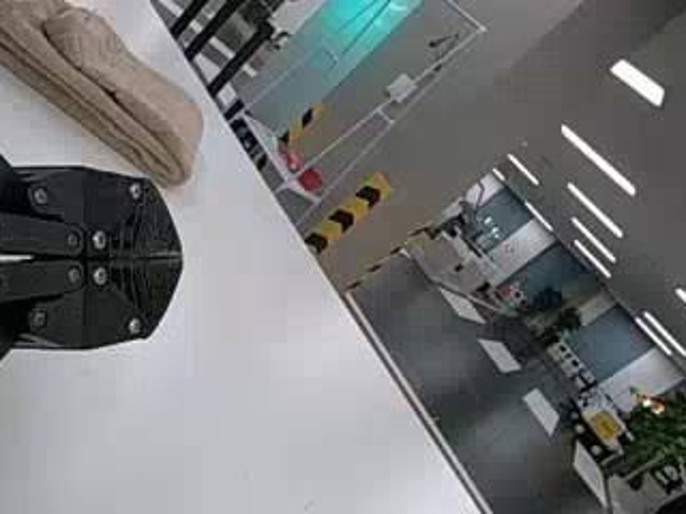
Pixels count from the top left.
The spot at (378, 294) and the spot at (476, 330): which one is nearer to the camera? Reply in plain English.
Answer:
Of the spot at (378, 294) and the spot at (476, 330), the camera is closer to the spot at (378, 294).
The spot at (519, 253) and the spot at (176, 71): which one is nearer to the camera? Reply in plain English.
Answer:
Of the spot at (519, 253) and the spot at (176, 71), the camera is closer to the spot at (176, 71).
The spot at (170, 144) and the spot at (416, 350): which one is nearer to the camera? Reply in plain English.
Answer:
Of the spot at (170, 144) and the spot at (416, 350), the camera is closer to the spot at (170, 144).
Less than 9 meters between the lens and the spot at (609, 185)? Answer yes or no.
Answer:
yes
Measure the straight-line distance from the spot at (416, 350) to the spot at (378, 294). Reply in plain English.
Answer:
The 3D distance between the spot at (416, 350) and the spot at (378, 294) comes to 0.59 meters.
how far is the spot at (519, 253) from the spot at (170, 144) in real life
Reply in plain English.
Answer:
The spot at (170, 144) and the spot at (519, 253) are 9.86 meters apart.
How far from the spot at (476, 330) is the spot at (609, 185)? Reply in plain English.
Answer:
distance from the spot at (609, 185) to the spot at (476, 330) is roughly 2.77 meters
